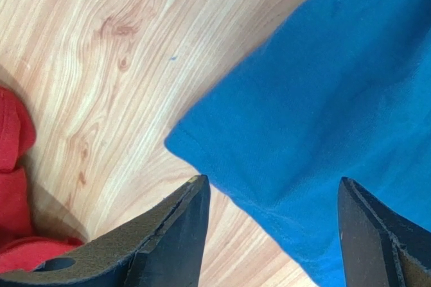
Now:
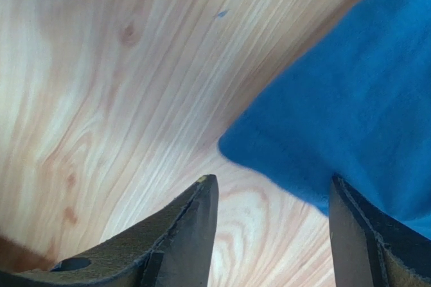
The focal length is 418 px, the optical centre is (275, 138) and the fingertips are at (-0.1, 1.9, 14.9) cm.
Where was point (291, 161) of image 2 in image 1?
[206, 157]
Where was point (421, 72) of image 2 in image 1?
[273, 106]
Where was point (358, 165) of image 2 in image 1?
[239, 165]
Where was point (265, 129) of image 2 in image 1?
[193, 133]
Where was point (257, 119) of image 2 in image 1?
[188, 126]
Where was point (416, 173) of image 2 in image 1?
[272, 174]
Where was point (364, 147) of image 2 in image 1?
[243, 153]
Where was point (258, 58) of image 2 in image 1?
[194, 87]
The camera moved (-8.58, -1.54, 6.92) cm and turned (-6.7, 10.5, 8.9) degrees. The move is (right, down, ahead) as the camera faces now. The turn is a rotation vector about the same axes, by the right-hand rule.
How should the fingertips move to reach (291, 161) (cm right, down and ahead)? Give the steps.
Match in image 1: (206, 157)
Lens distortion: small
Without the rotation = (206, 157) rotated by (6.7, -10.5, -8.9) degrees = (124, 125)
Disparity in x = 124 − 291 = -167 px
Pixels from centre = 124 − 275 = -151 px
Depth = (focal length × move right − pixels from centre × move ahead) / disparity = (418 × (-8.58) − (-151) × 6.92) / (-167) = (-3586.44 − (-1044.92)) / (-167) = -2541.52 / (-167) = 15.2 cm
Right of the camera = (x − centre x) × depth / focal length = (291 − 275) × 15.2 / 418 = 0.6 cm
Down from the camera = (y − centre y) × depth / focal length = (161 − 138) × 15.2 / 418 = 0.8 cm
Offset = (right, down, depth) − fingertips = (0.6, 0.8, 15.2) − (-0.1, 1.9, 14.9) = (0.7, -1.1, 0.3) cm
Between the fingers? maybe
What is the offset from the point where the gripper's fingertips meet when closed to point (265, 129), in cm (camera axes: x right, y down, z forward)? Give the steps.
Match in image 1: (193, 133)
Lens distortion: small
Without the rotation = (193, 133) rotated by (6.7, -10.5, -8.9) degrees = (105, 102)
Disparity in x = 105 − 265 = -160 px
Pixels from centre = 105 − 275 = -170 px
Depth = (focal length × move right − pixels from centre × move ahead) / disparity = (418 × (-8.58) − (-170) × 6.92) / (-160) = (-3586.44 − (-1176.4)) / (-160) = -2410.04 / (-160) = 15.1 cm
Right of the camera = (x − centre x) × depth / focal length = (265 − 275) × 15.1 / 418 = -0.4 cm
Down from the camera = (y − centre y) × depth / focal length = (129 − 138) × 15.1 / 418 = -0.3 cm
Offset = (right, down, depth) − fingertips = (-0.4, -0.3, 15.1) − (-0.1, 1.9, 14.9) = (-0.3, -2.2, 0.2) cm
Between the fingers? no
